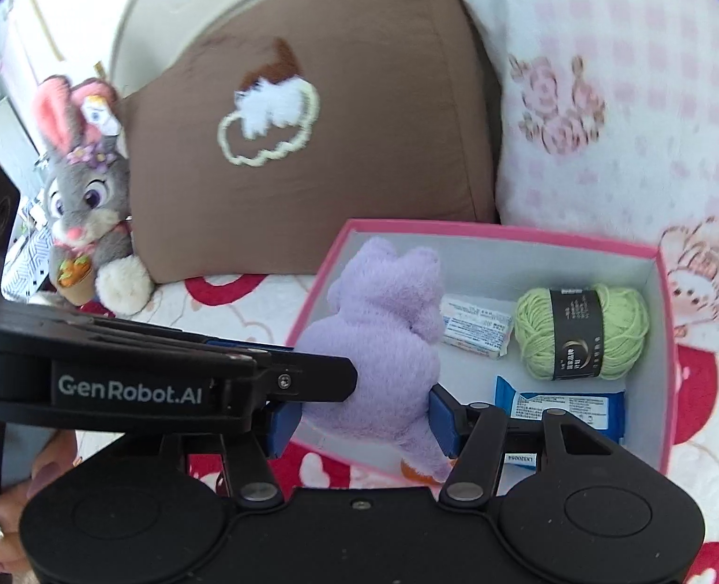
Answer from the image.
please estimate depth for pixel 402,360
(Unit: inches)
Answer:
5.2 inches.
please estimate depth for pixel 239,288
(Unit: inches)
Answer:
19.4 inches.
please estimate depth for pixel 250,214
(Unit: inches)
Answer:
15.3 inches.
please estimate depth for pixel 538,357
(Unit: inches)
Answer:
9.8 inches.
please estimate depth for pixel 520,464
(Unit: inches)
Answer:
9.0 inches.
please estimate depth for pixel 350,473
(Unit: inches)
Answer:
11.6 inches.
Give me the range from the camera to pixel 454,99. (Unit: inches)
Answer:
9.3 inches.
